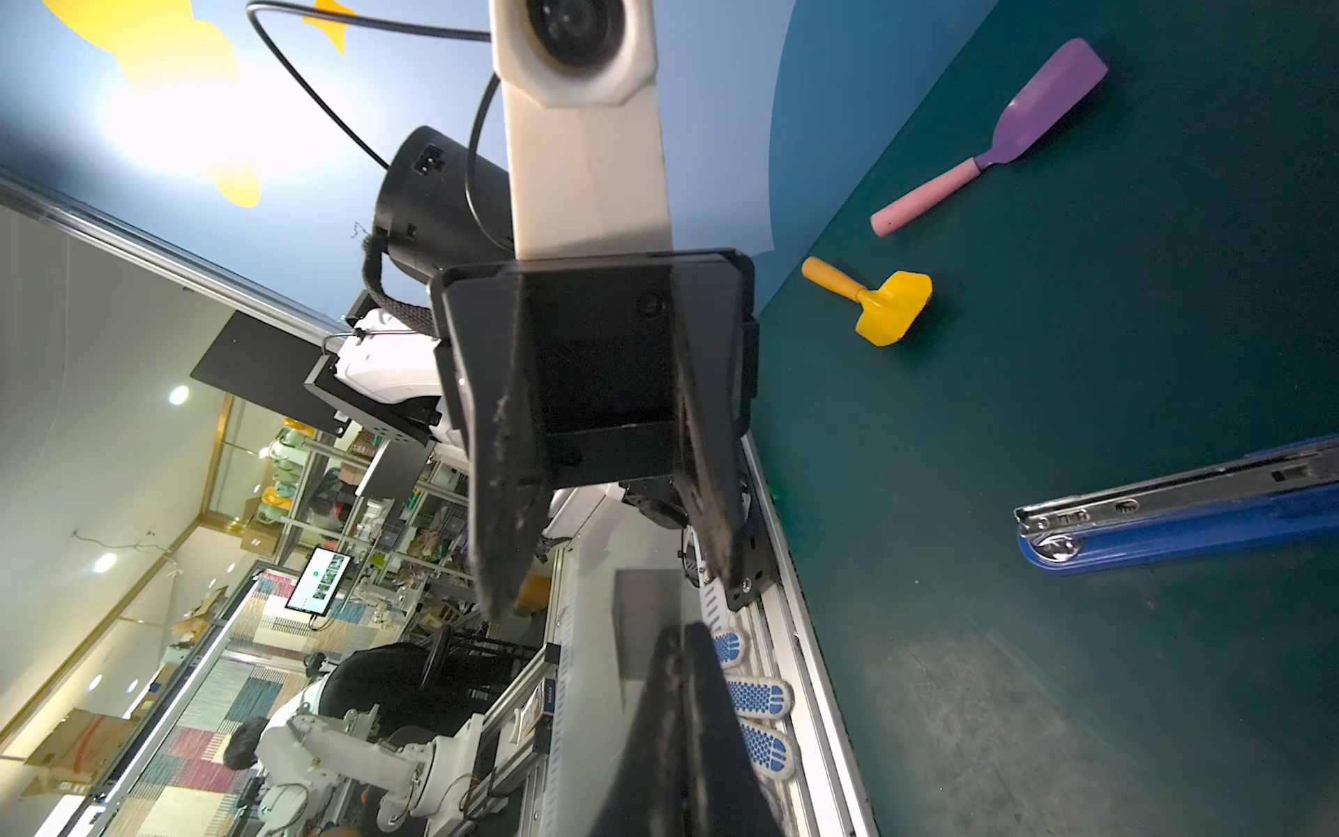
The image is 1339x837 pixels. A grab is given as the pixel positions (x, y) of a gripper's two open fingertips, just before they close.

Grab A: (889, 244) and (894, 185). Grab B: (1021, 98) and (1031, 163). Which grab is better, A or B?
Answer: B

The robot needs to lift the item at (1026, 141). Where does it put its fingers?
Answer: [[983, 140], [997, 183]]

